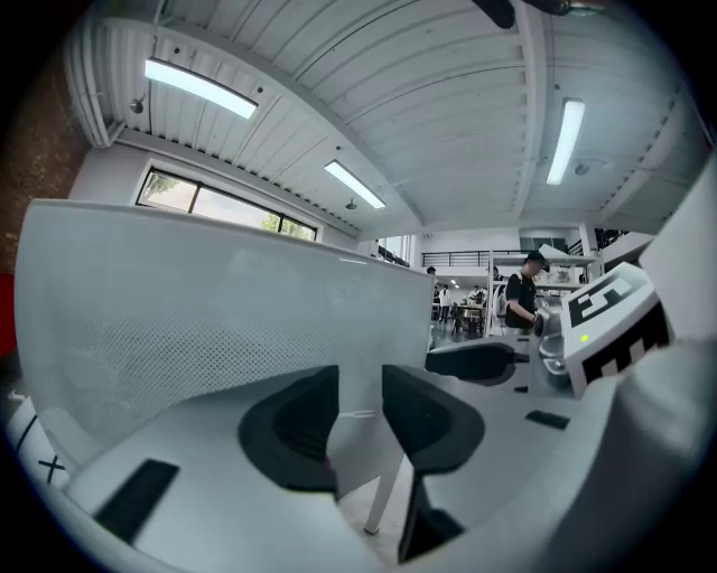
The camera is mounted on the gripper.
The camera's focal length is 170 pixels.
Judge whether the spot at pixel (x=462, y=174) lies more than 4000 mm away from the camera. no
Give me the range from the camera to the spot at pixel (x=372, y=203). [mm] That's 2615 mm.
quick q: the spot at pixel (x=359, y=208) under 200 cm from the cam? no
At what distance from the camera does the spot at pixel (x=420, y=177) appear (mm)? It's about 2256 mm away.
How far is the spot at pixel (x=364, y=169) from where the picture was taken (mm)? 2311 mm.
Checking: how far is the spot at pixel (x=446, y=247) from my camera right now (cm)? The camera is 480.5 cm from the spot at pixel (x=446, y=247).
